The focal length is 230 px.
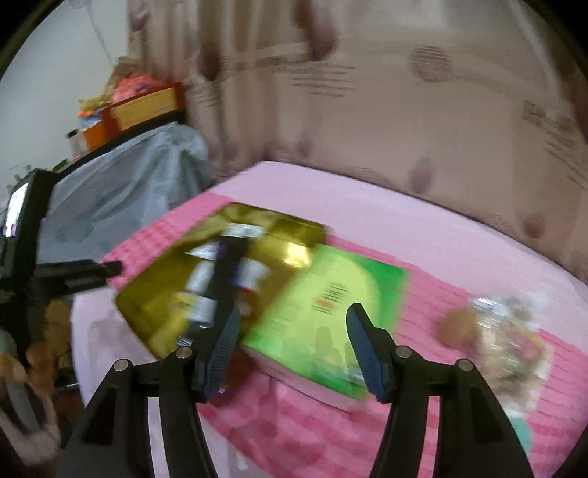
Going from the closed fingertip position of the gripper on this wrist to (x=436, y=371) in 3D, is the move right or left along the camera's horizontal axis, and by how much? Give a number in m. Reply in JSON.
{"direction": "right", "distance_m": 0.052}

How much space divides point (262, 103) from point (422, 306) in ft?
1.900

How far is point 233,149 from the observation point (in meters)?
0.560

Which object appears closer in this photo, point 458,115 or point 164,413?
point 164,413

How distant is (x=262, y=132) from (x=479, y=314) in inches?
24.67

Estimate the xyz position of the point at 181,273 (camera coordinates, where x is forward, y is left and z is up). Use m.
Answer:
(0.245, 0.132, -0.028)

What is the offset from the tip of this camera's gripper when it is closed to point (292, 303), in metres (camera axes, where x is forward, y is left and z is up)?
(0.045, 0.002, -0.005)

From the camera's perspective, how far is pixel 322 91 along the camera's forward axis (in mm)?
393

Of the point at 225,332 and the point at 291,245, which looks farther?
the point at 291,245

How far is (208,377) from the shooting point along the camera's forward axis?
2.53 inches

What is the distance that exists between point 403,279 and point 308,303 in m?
0.088

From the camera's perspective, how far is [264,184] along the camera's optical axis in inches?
19.47

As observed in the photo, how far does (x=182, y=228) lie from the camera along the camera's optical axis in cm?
37.8

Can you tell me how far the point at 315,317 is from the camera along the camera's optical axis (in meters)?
0.161

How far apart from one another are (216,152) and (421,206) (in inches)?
22.43

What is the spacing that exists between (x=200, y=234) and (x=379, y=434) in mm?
310

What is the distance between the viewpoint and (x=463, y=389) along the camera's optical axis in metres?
0.047

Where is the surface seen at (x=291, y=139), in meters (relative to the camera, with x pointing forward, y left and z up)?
(0.534, 0.004, 0.281)

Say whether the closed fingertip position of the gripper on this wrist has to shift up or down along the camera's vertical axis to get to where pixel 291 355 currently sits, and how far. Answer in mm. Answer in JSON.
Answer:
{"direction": "down", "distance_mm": 34}

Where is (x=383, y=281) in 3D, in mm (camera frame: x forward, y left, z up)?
(184, -78, -27)

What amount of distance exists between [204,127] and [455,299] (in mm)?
708

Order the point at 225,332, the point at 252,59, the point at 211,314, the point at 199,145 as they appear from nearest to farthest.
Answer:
the point at 225,332 < the point at 211,314 < the point at 252,59 < the point at 199,145

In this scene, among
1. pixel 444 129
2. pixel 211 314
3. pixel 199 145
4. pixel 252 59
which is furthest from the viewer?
pixel 199 145

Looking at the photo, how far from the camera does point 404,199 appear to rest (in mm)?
407

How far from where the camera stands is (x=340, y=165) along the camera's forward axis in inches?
18.95

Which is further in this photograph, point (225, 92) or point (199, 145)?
point (199, 145)

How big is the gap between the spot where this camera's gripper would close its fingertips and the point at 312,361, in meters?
0.039
